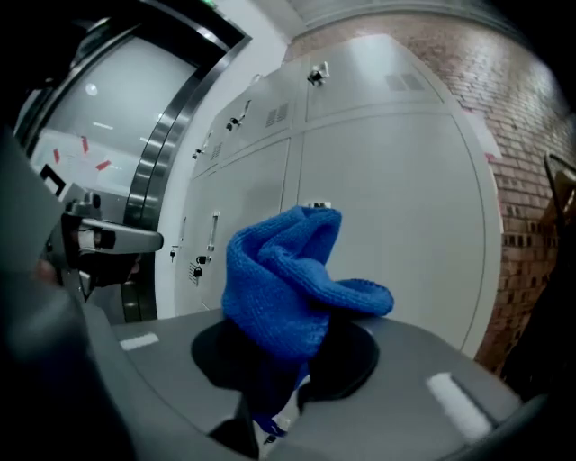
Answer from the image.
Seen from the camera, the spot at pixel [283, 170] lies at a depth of 23.9 cm.
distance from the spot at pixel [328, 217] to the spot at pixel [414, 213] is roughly 12.2 cm
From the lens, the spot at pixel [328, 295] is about 6.1 cm away.
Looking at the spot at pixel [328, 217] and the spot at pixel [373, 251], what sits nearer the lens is the spot at pixel [328, 217].
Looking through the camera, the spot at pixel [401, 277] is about 12.2 cm away.
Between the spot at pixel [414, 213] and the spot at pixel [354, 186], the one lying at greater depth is the spot at pixel [354, 186].
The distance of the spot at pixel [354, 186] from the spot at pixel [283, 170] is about 13.1 cm.
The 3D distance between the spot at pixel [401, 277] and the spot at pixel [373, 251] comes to 4.5 cm.
